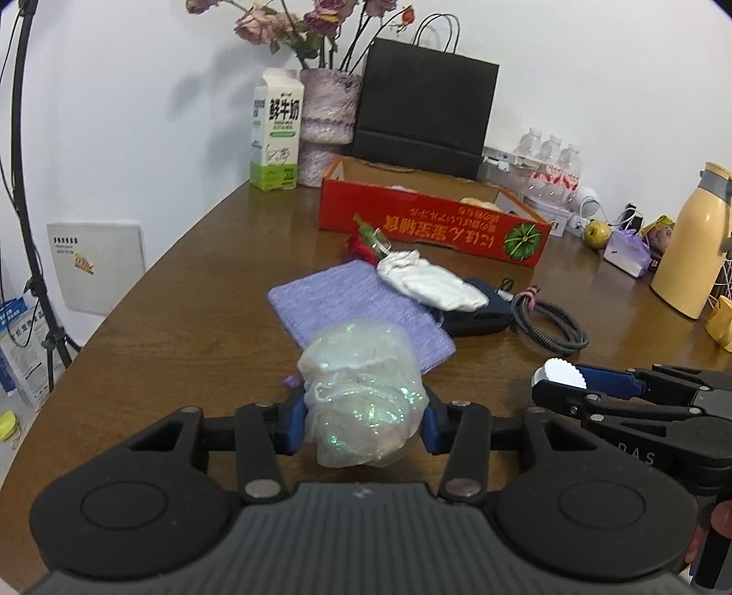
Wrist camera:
Operator: What's the range from the camera to the desk at (183, 320), in centimetres?
Robot: 24.5 cm.
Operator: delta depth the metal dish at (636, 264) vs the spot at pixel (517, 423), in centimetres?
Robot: Metal dish not found.
